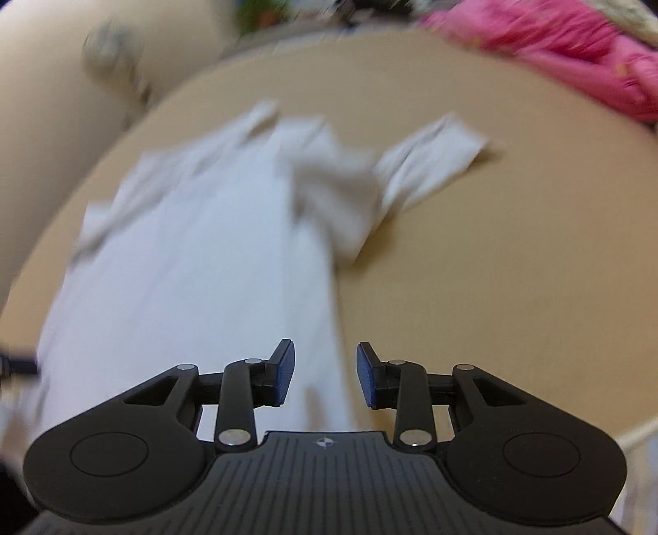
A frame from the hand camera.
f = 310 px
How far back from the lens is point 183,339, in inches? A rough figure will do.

About 10 in.

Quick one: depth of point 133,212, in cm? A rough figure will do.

Point 133,212 sits about 42 cm away.

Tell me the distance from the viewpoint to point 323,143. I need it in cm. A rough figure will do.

Estimated at 40 cm.

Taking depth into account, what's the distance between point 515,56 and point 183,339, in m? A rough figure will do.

Best guess: 1.00 m.

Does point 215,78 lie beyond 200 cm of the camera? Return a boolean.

false

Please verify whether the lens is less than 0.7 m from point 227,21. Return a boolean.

false

